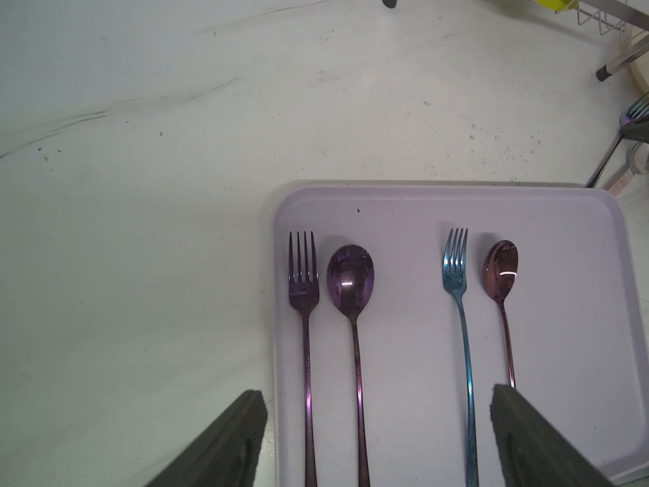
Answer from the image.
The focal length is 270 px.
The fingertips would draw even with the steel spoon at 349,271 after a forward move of 4.8 inches.
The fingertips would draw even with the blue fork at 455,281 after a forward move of 5.9 inches.
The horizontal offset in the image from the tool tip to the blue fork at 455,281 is 3.6 inches right.
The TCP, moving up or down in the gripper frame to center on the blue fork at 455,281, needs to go 2.3 inches down.
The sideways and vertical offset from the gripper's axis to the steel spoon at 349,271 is 0.3 inches left and 1.2 inches down.
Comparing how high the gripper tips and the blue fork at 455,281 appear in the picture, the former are lower.
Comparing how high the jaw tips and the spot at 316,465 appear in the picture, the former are higher.
